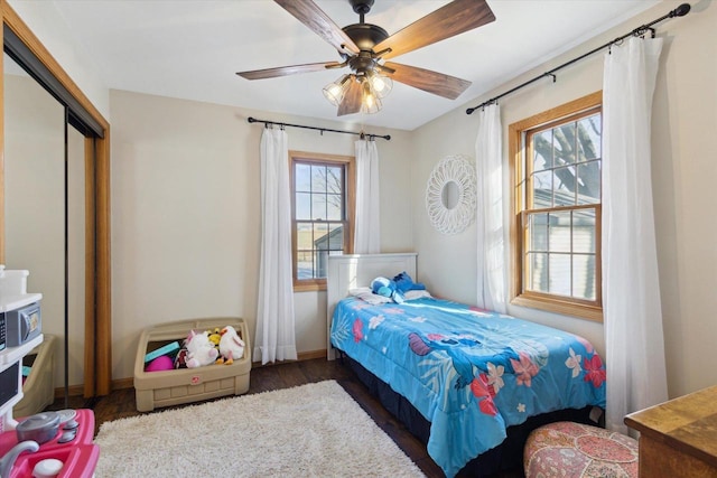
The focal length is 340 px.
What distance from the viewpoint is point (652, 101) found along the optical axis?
2.00 metres

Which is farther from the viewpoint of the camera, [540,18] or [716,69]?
[540,18]

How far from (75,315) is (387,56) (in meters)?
2.77

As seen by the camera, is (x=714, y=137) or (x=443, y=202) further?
(x=443, y=202)

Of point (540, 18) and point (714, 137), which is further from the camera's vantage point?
point (540, 18)

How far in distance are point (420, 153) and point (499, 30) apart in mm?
1968

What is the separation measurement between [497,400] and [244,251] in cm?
266

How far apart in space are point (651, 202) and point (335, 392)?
2.56 meters

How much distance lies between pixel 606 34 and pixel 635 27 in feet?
0.58

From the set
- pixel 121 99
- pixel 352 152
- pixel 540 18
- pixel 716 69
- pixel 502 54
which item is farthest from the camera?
pixel 352 152

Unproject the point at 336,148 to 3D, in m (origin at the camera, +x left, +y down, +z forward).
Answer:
(0.25, -1.04, 3.93)

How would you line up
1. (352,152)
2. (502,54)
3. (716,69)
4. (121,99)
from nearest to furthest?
(716,69)
(502,54)
(121,99)
(352,152)

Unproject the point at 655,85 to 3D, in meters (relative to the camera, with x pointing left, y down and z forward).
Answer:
(-1.73, -0.89, 1.99)

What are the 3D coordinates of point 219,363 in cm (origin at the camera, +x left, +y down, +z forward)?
(117, 104, 287)

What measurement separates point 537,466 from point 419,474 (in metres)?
0.60

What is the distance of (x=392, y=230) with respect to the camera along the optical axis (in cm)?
423

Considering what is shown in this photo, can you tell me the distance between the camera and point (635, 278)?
1939 millimetres

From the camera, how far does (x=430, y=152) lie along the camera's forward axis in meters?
3.99

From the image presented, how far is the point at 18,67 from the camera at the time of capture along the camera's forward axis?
1.59 meters

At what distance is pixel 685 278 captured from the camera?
6.19ft

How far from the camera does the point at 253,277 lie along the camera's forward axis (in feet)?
11.6

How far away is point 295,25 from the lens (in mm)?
2162

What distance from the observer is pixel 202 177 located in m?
3.35
